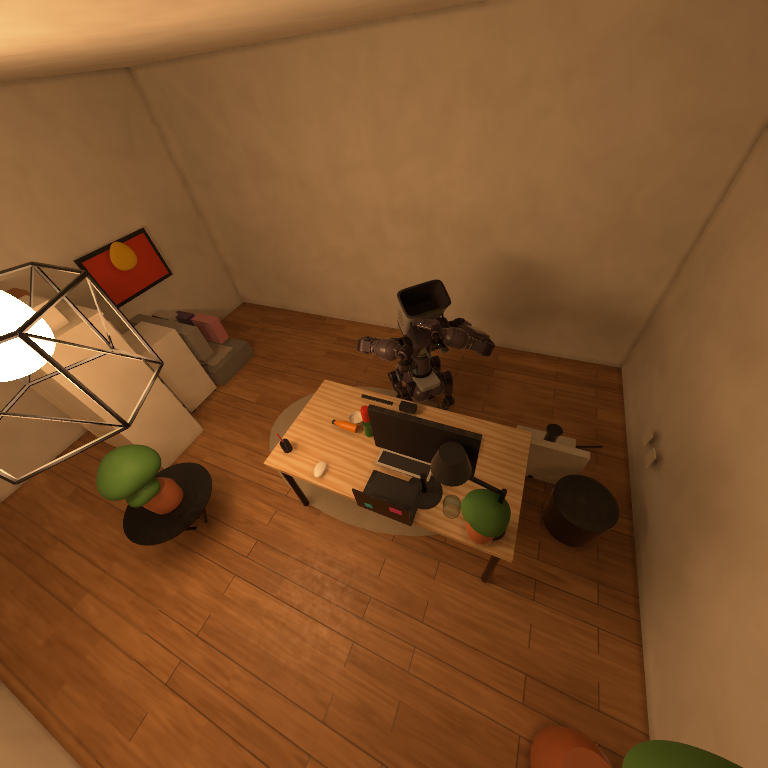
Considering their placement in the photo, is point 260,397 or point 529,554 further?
point 260,397

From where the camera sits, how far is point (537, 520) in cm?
241.8

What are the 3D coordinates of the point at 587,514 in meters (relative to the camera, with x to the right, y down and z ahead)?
(1.307, 0.838, 2.054)

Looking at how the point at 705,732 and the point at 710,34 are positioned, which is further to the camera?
the point at 710,34

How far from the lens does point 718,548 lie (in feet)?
4.910

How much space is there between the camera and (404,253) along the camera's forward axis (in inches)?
134.70

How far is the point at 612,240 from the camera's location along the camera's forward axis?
2.605 metres

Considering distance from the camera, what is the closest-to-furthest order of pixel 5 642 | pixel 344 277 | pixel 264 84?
pixel 5 642 → pixel 264 84 → pixel 344 277

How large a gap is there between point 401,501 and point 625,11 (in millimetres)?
3078

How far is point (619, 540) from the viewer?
2.269 m

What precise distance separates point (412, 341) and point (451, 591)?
1727mm

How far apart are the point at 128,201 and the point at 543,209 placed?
13.677 ft

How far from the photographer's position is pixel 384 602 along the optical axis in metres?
2.166

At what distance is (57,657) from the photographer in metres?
2.151

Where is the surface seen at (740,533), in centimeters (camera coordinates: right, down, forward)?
(155.6, 65.2, 139.6)

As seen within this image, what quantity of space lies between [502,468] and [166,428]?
2.952 m

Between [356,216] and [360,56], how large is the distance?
1.180 metres

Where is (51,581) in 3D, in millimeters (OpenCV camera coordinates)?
(-2592, 1540, 2493)

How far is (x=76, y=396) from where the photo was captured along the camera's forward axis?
230.5cm

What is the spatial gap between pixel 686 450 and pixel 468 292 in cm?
225.1

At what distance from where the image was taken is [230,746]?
1.783 m

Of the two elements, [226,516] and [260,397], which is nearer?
[226,516]

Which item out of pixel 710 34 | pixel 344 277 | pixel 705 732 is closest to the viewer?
pixel 705 732
